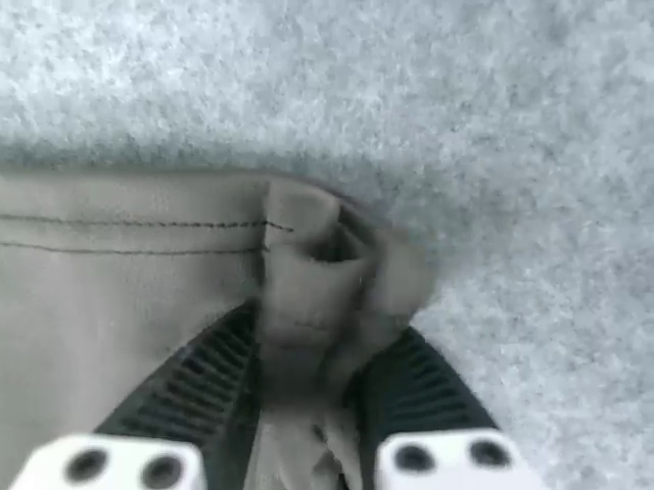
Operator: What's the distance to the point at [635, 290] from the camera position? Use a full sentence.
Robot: The range from the camera to the point at [635, 290] is 11 cm.
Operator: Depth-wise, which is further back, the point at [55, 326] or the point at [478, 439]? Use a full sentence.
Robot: Between the point at [55, 326] and the point at [478, 439], the greater distance from the camera belongs to the point at [55, 326].
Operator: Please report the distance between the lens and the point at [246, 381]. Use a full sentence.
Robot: The camera is separated from the point at [246, 381] by 10 cm.
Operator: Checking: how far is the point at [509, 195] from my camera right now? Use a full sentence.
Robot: The z-distance from the camera to the point at [509, 195] is 11 cm.
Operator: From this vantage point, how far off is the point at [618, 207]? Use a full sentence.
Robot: The distance from the camera to the point at [618, 207] is 10 cm.
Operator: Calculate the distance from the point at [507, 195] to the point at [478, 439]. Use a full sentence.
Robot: A straight line from the point at [507, 195] to the point at [478, 439] would be 5 cm long.
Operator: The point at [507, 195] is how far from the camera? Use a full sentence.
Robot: By my estimate, the point at [507, 195] is 11 cm from the camera.
